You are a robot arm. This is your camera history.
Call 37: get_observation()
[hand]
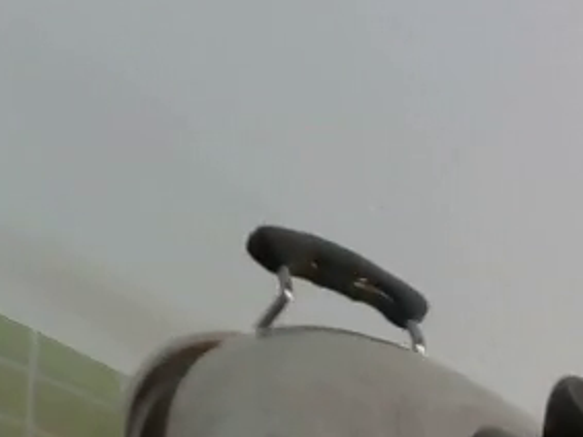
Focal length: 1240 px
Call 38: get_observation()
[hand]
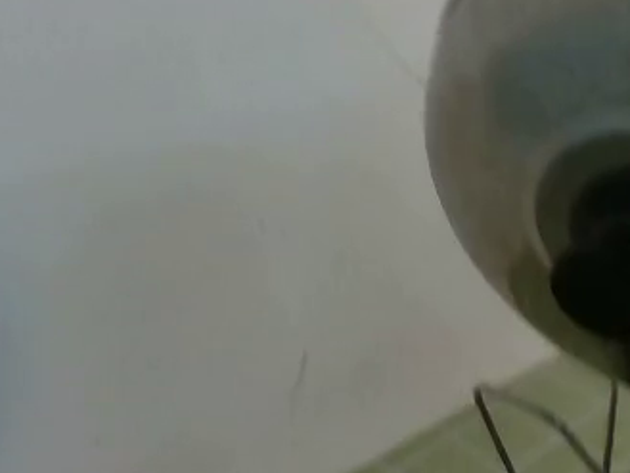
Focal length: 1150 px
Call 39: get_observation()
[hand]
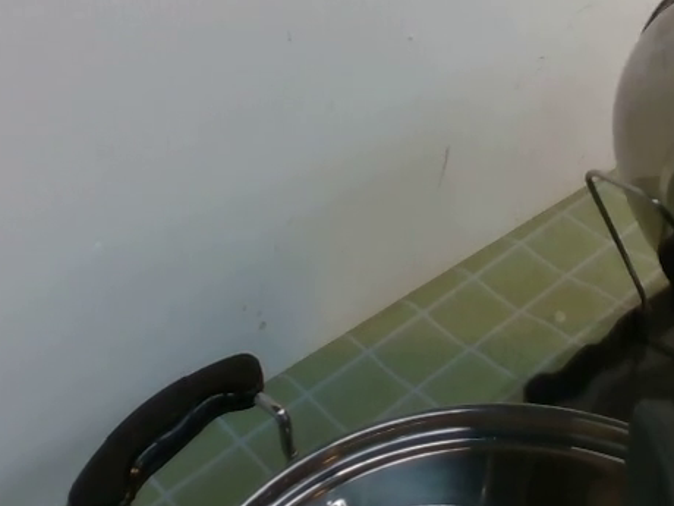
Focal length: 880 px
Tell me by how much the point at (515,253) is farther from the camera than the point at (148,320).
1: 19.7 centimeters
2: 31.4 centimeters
1
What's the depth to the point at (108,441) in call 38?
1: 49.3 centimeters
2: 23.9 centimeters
1
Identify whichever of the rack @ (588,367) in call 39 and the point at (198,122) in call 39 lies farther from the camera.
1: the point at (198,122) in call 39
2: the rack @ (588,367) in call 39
2
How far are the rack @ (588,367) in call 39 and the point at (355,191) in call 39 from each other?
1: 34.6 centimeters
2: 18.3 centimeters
2
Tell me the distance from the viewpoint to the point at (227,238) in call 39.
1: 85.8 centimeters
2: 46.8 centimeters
2
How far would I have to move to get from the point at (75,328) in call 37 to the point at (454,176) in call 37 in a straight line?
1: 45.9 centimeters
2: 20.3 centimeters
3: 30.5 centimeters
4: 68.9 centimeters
2
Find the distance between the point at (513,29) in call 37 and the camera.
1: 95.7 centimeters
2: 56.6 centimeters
2
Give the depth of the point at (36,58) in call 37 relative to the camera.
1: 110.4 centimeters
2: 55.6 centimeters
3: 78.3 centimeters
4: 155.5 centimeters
2
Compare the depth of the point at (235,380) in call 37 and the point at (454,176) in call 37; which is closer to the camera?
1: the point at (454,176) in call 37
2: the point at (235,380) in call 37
2
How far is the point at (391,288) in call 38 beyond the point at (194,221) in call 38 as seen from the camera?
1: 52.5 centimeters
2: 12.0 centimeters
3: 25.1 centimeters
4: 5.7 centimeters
2
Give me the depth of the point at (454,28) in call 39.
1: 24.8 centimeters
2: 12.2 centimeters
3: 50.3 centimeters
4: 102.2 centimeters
3
